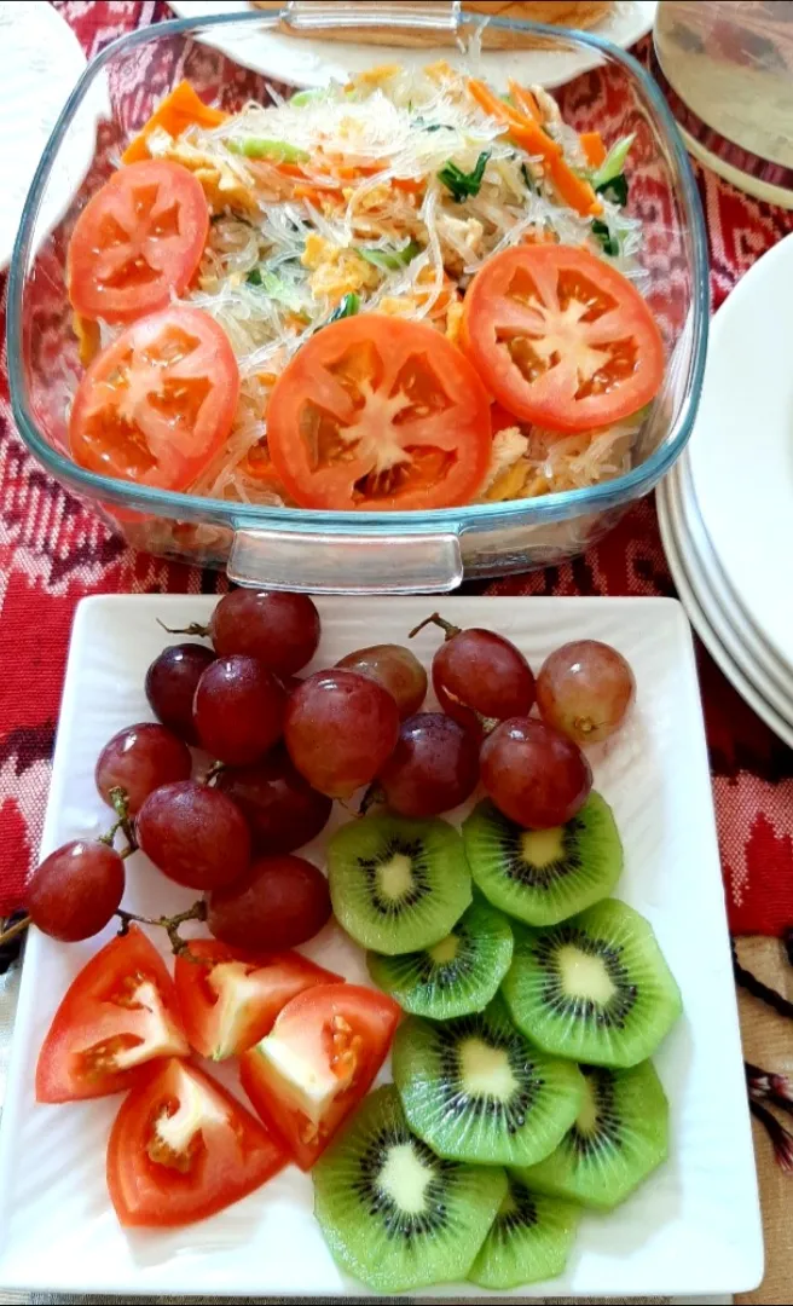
Question: To grasp the tomato slice at pixel (378,419), what opening width is needed, in millimetres?
Answer: 61 mm

Question: Before the grasp: does the glass noodle salad fit within a 80 mm grip aperture?
Answer: no

Question: Camera-to-kiwi slice at pixel (401,1202) range, in millimetres?
Answer: 353 mm

